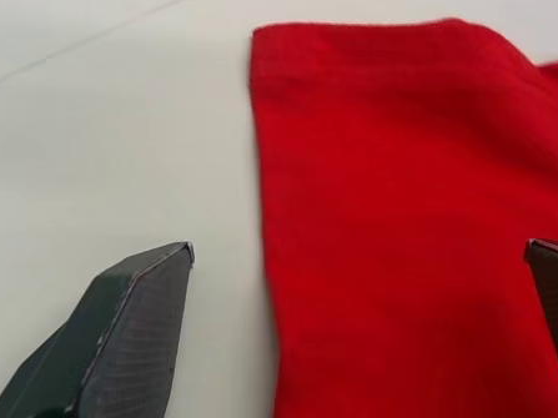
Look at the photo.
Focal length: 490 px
* **the point at (111, 307) camera range:** 0.067 metres
* **estimated depth of the point at (293, 414):** 0.087 metres
* **the point at (177, 306) depth from viewpoint:** 0.085 metres
* **distance to the point at (23, 66) minus distance to the point at (209, 282):** 0.035 metres
* **range to the point at (320, 170):** 0.120 metres
* **sensor-to-point at (316, 226) distance:** 0.111 metres
